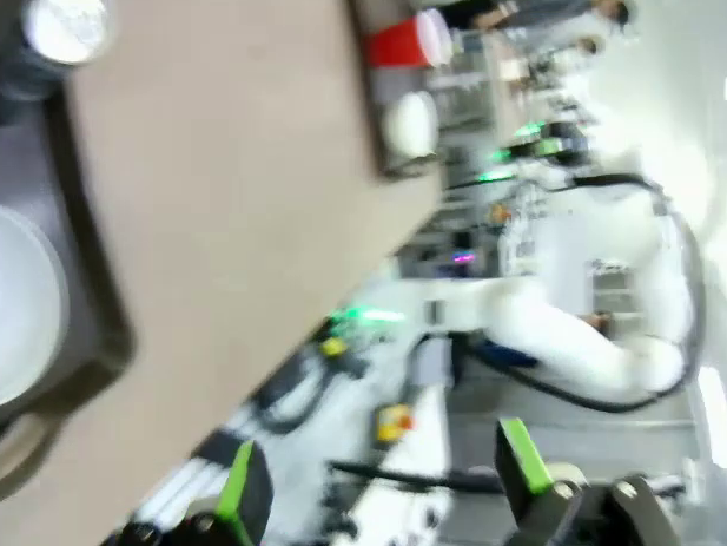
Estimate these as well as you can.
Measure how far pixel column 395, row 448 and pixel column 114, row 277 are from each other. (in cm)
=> 91.4
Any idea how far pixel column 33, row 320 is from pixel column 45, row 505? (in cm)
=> 15.6
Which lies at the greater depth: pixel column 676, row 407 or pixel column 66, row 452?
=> pixel column 676, row 407
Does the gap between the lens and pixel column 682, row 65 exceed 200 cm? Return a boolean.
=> True
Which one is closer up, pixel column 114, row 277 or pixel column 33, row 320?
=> pixel column 33, row 320
